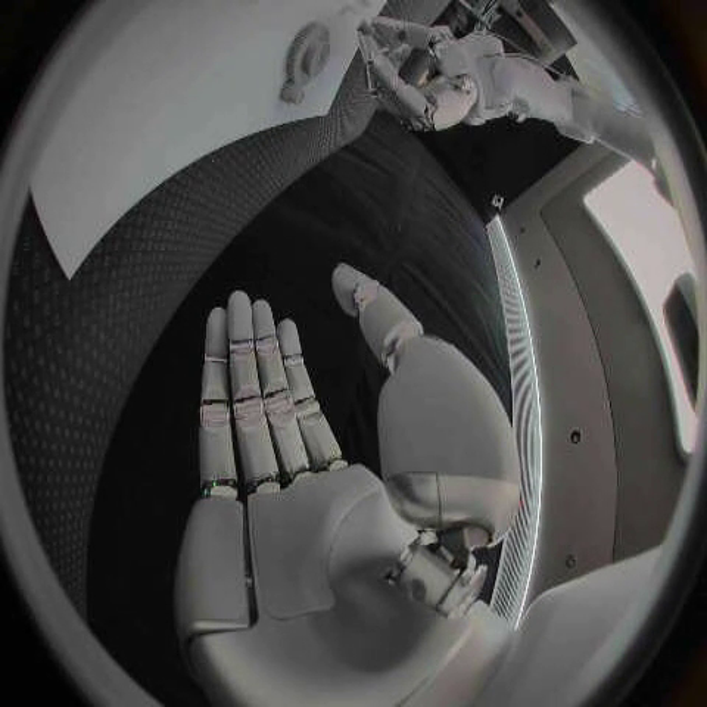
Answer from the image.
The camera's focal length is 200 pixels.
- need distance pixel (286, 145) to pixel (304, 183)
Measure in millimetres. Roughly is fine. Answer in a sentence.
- In the real scene, pixel (286, 145) and pixel (304, 183) are separated by 699 millimetres, point to point.
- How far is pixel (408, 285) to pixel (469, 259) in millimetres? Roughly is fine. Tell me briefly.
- The 3D distance between pixel (408, 285) and pixel (469, 259) comes to 975 millimetres.
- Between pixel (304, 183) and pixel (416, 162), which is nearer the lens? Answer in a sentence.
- Between pixel (416, 162) and pixel (304, 183), the lens is nearest to pixel (304, 183).
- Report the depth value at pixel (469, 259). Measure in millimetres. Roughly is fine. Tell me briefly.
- The distance from the camera to pixel (469, 259) is 1462 millimetres.
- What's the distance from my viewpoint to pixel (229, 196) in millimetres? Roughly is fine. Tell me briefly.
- The camera is separated from pixel (229, 196) by 178 millimetres.
